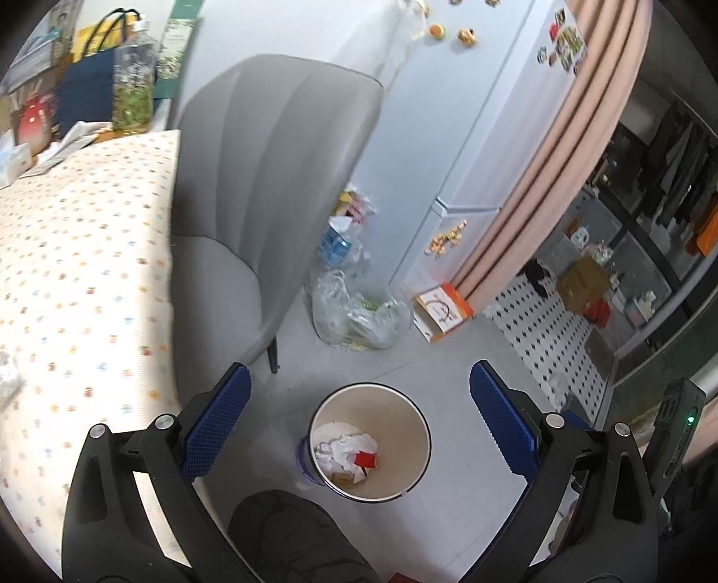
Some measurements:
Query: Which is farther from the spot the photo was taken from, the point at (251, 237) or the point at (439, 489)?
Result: the point at (439, 489)
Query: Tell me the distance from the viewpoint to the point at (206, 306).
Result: about 496 millimetres
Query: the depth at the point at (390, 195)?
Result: about 987 millimetres
